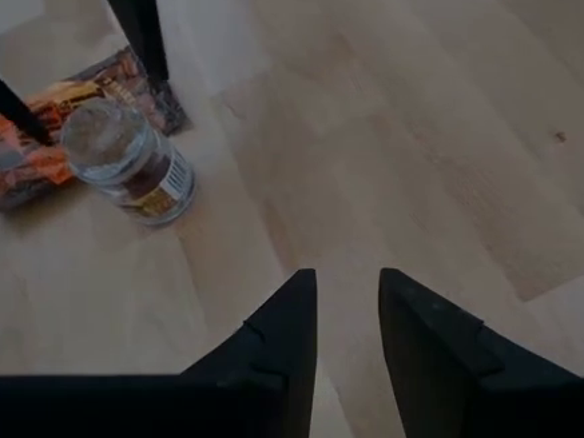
Does the spot at 511,135 or the spot at 26,22 sit farther from the camera?
a: the spot at 26,22
b: the spot at 511,135
=> a
I want to know how far the spot at 409,262 is from the camera.
a: 6 cm
b: 10 cm
c: 37 cm
d: 20 cm
=> d
Need depth of the spot at 340,238 from the camera.
a: 21 cm
b: 36 cm
=> a
